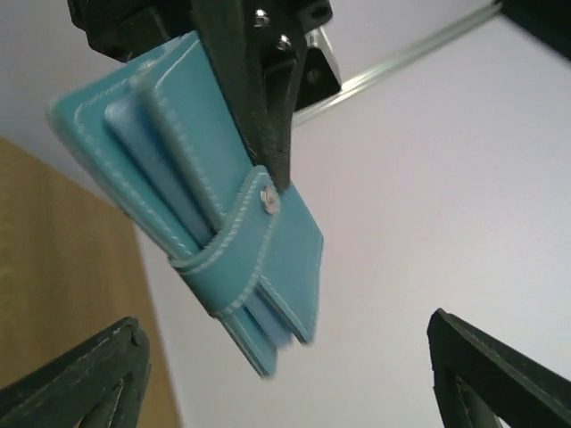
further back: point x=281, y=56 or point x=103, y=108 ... Point x=281, y=56.
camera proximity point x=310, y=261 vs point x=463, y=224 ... Point x=310, y=261.
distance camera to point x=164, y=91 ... 3.2 in.
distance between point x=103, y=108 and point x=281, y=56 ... 3.7 in.
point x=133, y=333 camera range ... 3.7 in.
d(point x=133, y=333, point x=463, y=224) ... 23.6 in.
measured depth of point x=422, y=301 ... 21.9 in.
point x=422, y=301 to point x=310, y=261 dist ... 18.6 in.
